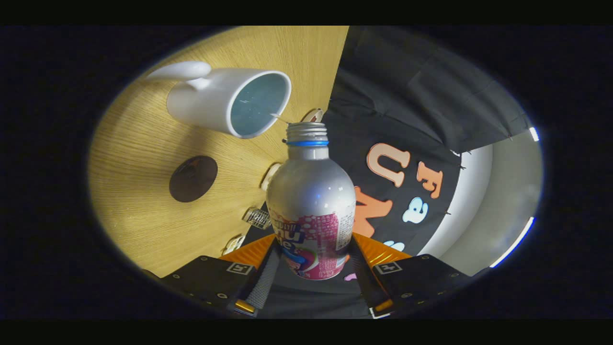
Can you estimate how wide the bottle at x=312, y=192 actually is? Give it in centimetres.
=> I'd put it at 6.2 cm.
